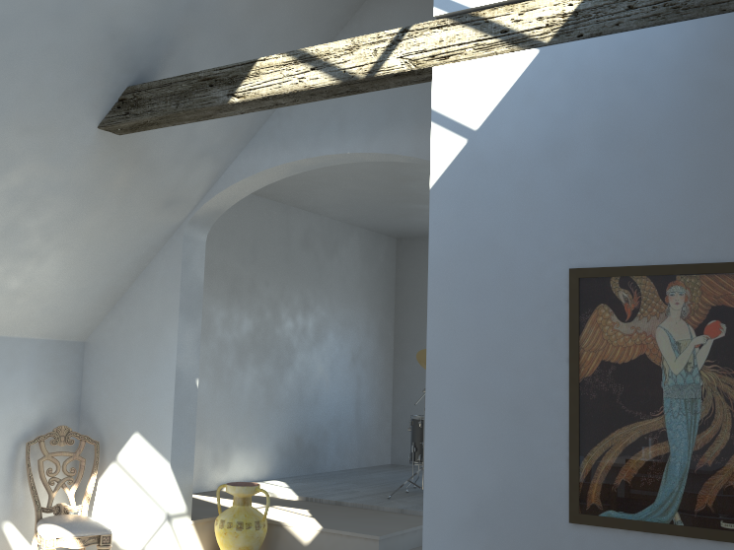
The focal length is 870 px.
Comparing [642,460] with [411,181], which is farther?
[411,181]

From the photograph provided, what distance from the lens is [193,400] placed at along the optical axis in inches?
263

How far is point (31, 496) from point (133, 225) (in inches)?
87.7

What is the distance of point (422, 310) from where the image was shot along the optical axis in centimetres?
1132

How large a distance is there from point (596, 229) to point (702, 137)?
545 millimetres

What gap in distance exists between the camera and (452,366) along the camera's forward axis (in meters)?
3.97

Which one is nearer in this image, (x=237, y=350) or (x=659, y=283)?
(x=659, y=283)

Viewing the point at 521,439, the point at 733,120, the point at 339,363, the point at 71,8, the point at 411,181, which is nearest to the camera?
the point at 733,120

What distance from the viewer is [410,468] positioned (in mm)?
10814

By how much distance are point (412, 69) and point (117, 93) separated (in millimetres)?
2042

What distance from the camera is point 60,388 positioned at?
22.4 feet

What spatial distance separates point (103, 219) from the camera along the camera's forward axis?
6.09 m

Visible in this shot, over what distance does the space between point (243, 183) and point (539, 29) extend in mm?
3048

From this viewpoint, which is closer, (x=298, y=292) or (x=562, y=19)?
(x=562, y=19)

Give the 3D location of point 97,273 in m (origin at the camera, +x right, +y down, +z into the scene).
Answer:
(-2.03, -0.01, 6.50)

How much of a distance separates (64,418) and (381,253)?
5.31m

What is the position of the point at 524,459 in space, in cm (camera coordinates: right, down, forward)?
(67, 78, 375)

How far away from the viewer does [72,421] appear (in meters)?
6.93

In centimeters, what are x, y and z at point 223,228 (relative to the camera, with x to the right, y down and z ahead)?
(-142, -46, 860)

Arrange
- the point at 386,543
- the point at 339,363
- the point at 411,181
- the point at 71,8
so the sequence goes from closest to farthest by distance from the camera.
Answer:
1. the point at 71,8
2. the point at 386,543
3. the point at 411,181
4. the point at 339,363

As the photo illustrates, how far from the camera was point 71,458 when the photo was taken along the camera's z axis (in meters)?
6.66

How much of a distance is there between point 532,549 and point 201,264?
3.89 meters

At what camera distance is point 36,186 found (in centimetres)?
549
